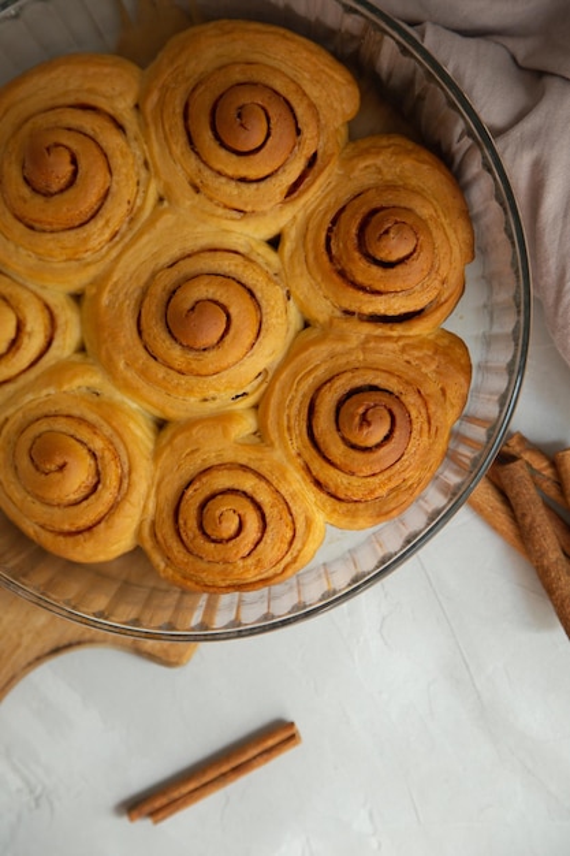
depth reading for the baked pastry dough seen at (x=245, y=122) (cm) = 46.3
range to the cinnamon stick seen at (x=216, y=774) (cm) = 58.9
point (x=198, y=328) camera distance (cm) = 46.7
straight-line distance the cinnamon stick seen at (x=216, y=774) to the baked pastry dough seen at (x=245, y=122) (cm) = 30.3
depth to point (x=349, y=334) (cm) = 48.6
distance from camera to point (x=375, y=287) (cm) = 47.6
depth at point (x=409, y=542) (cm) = 52.2
